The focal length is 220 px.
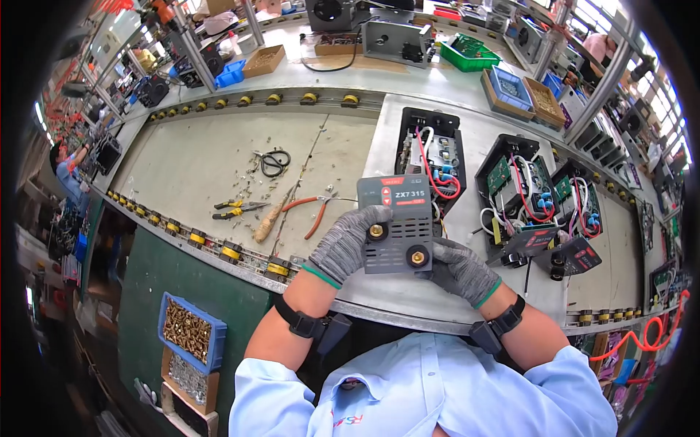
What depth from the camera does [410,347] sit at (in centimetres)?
38.3

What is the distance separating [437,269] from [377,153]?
0.317 metres

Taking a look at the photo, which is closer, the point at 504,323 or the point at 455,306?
the point at 504,323

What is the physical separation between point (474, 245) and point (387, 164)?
11.07 inches

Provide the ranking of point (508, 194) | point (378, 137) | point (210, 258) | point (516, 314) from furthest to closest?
1. point (378, 137)
2. point (210, 258)
3. point (508, 194)
4. point (516, 314)

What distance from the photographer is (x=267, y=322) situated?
0.296 metres

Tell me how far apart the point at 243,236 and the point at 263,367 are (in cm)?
38.8

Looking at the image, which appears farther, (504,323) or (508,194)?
(508,194)

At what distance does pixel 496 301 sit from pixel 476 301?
0.038 metres

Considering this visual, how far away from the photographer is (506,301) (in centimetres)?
29.1

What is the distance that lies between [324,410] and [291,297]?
6.86 inches

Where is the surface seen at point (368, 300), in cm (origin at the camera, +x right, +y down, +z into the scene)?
(2.0, 15.6, 41.0)

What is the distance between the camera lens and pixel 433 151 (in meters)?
0.373

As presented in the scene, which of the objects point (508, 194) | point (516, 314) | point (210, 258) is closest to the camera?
point (516, 314)

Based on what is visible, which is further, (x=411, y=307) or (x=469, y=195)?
(x=469, y=195)

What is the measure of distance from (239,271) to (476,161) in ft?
2.102

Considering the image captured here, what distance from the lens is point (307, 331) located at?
29.4 centimetres

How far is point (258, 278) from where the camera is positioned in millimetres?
428

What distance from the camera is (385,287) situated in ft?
1.354

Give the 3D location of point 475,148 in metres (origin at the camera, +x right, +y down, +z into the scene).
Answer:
(0.322, -0.193, 0.530)

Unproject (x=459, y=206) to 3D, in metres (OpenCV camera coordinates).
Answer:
(0.228, -0.029, 0.466)

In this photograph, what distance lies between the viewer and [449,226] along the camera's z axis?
1.495 ft

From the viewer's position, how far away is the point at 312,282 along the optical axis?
0.305 meters
